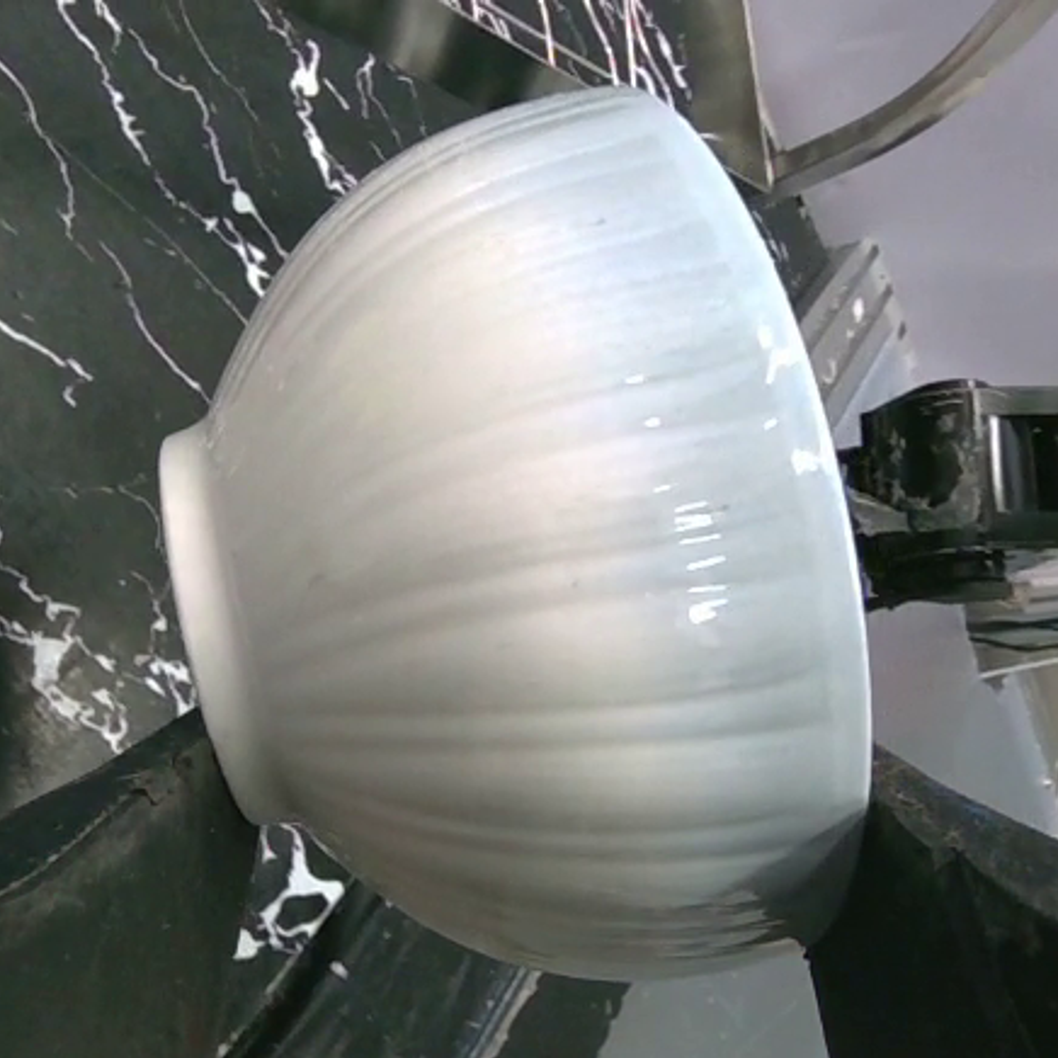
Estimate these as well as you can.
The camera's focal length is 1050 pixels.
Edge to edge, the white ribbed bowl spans 7.1 cm.
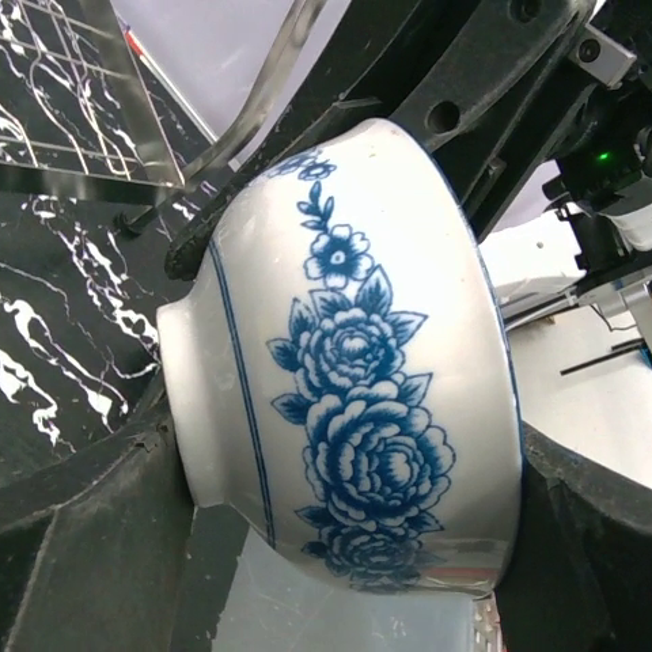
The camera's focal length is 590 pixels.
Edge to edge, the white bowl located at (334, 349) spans 6.3 cm.
